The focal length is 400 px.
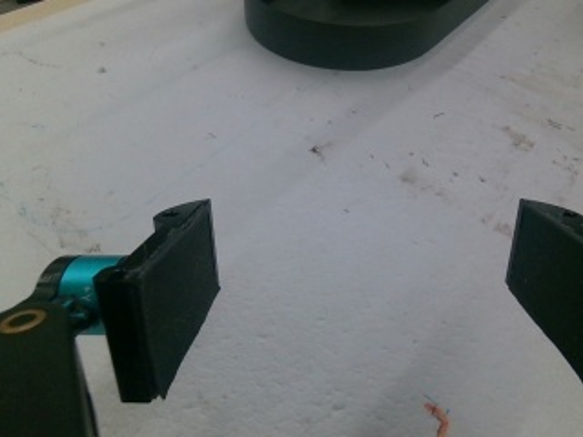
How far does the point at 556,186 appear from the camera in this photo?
193mm

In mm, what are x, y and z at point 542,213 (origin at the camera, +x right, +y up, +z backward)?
(58, 1, -87)

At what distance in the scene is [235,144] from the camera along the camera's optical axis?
219mm

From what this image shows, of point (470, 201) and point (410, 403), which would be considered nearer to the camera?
point (410, 403)

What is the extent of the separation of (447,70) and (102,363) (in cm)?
26.0

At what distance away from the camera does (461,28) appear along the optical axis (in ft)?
0.991

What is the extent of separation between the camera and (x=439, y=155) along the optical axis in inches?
8.25

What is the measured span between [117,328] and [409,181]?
16.0 centimetres

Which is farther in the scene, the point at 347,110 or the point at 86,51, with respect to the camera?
the point at 86,51

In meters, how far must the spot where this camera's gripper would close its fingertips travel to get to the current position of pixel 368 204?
0.081

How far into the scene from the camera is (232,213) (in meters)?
0.189

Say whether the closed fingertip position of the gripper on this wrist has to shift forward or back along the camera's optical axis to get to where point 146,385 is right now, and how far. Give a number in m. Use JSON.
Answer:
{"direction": "back", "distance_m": 0.037}

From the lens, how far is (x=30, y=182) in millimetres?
205

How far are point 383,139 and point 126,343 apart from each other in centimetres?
18.0

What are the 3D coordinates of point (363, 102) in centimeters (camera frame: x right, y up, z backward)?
(4.5, 7.1, -24.1)

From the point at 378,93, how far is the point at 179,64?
0.133 meters

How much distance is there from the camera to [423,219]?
0.182 m

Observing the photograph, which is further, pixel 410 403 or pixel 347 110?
pixel 347 110

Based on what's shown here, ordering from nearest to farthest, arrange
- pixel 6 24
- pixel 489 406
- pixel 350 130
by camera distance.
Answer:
pixel 489 406 < pixel 350 130 < pixel 6 24

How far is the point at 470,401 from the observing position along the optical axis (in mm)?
132

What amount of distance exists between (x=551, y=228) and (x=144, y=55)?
0.903ft

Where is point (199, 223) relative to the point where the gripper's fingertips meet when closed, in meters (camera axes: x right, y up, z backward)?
(-0.042, 0.006, 0.014)

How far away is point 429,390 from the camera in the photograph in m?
0.135

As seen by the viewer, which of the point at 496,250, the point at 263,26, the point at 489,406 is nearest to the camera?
the point at 489,406

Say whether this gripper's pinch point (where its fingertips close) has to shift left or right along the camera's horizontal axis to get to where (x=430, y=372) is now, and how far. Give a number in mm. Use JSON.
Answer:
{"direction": "right", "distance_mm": 30}

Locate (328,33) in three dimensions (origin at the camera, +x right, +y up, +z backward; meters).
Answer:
(0.024, 0.115, -0.245)

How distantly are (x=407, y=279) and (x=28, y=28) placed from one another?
32.2 cm
